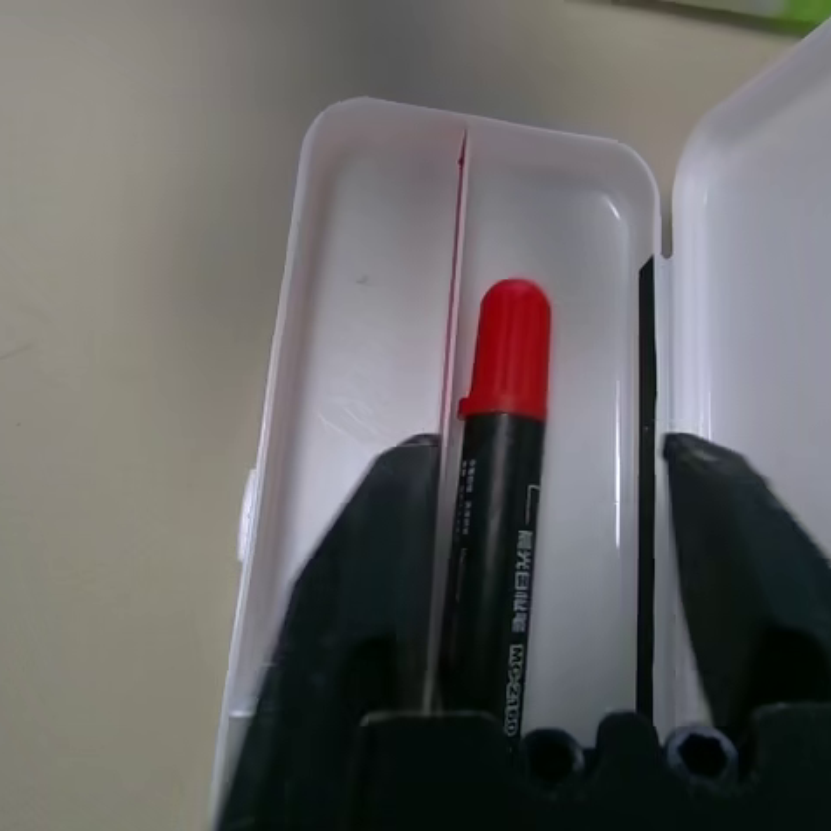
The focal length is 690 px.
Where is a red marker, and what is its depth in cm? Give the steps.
Position in the image: (494, 507)
Endpoints: (458, 502), (536, 508)
Span in pixels = √((536 - 458)² + (508 - 502)²) = 78 px
Real span ≈ 1.6 cm
Distance = focal length × real span / span in pixels = 690 × 1.6 / 78 = 14.2 cm
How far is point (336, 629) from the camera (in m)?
0.076
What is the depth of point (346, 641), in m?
0.075
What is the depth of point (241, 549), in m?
0.150
